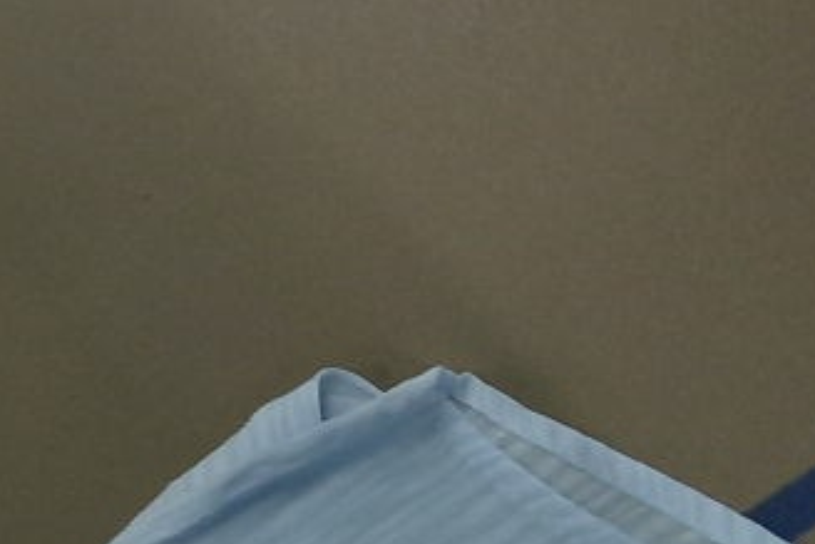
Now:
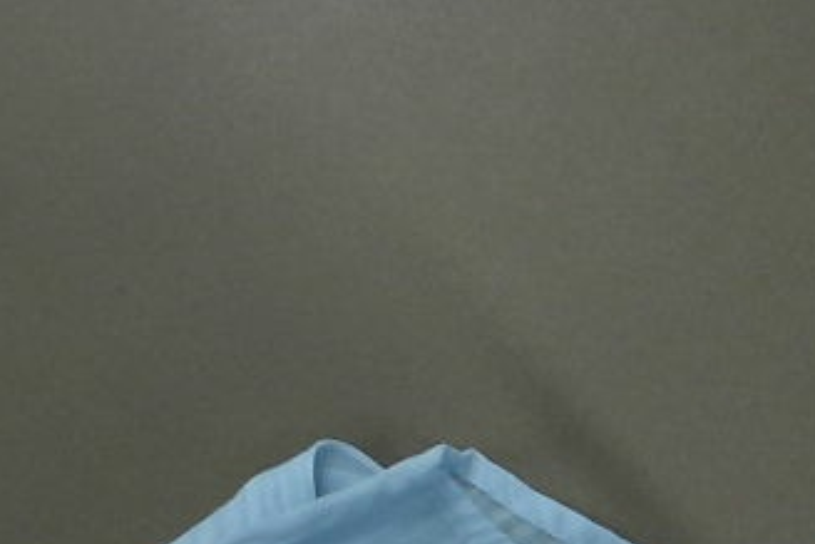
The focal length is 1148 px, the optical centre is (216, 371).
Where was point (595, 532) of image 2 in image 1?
[588, 446]
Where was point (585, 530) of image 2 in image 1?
[578, 444]
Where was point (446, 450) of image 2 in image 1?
[442, 373]
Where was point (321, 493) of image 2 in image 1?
[326, 417]
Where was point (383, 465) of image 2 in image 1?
[382, 389]
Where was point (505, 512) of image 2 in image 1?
[501, 431]
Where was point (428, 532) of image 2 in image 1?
[432, 443]
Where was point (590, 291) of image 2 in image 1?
[590, 216]
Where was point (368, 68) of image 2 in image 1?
[382, 4]
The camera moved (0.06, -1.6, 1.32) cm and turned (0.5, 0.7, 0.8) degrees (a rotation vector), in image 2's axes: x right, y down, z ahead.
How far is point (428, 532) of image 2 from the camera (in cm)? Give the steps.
In image 1: (432, 443)
Lens distortion: small
With the camera's turn undone = (432, 443) rotated by (-0.5, -0.7, -0.8) degrees = (419, 450)
Disparity in y = 450 - 532 = -82 px
Pixels from centre = 450 - 371 = 79 px
Depth = (focal length * move down - pixels from centre * move ahead) / disparity = (1148 * (-1.6) - 79 * 1.32) / (-82) = (-1836.8 - 104.28) / (-82) = -1941.08 / (-82) = 23.7 cm
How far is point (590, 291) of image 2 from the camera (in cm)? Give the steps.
In image 1: (590, 216)
Lens distortion: small
With the camera's turn undone = (590, 216) rotated by (-0.5, -0.7, -0.8) degrees = (572, 222)
Disparity in y = 222 - 291 = -69 px
Pixels from centre = 222 - 371 = -149 px
Depth = (focal length * move down - pixels from centre * move ahead) / disparity = (1148 * (-1.6) - (-149) * 1.32) / (-69) = (-1836.8 - (-196.68)) / (-69) = -1640.12 / (-69) = 23.8 cm
